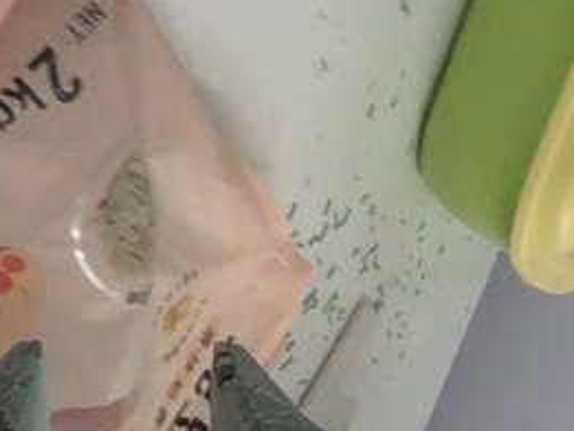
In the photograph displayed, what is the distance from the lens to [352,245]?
22.15 inches

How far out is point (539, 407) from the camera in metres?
0.884

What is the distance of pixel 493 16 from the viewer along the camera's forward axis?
21.82 inches

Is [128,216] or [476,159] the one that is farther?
[476,159]

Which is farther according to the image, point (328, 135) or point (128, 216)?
point (328, 135)

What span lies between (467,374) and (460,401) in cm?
2.6

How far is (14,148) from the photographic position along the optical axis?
234 mm

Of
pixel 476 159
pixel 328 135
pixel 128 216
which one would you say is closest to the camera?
pixel 128 216

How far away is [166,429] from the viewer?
1.161 ft

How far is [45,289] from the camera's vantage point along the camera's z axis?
0.808 feet

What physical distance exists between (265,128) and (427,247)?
11.18 inches

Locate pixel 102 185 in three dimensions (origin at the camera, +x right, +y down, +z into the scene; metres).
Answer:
(-0.051, -0.008, 0.254)

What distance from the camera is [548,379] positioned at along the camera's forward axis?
34.72 inches

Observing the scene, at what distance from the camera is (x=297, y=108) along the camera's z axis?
44.3 cm

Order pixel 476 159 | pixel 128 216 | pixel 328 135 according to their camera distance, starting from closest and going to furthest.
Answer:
pixel 128 216 < pixel 328 135 < pixel 476 159

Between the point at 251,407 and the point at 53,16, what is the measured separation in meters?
0.154

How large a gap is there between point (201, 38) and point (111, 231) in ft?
0.397

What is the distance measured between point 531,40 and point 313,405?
0.245m

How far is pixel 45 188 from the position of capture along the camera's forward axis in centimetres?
24.2

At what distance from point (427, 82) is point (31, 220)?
361 millimetres

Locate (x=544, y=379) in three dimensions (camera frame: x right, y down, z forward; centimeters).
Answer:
(22.4, 14.7, 88.3)

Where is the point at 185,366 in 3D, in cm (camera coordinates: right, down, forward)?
(-3.9, 5.7, 35.4)
